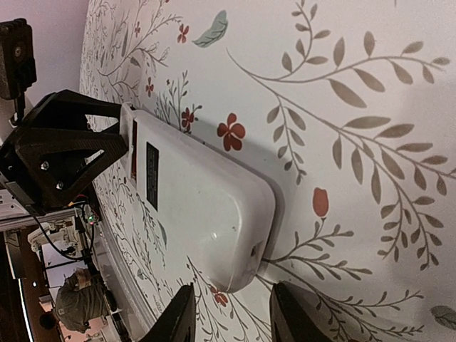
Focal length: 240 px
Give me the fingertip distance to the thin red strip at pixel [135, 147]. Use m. 0.11
